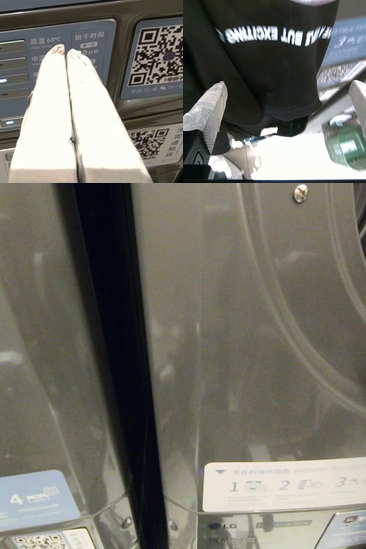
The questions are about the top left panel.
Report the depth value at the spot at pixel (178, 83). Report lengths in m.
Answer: approximately 0.324m
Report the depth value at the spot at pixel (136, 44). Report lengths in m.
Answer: approximately 0.266m
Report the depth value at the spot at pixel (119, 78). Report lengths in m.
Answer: approximately 0.293m
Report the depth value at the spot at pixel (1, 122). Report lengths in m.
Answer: approximately 0.288m
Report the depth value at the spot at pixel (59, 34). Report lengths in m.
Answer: approximately 0.232m
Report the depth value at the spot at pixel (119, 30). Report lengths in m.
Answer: approximately 0.249m
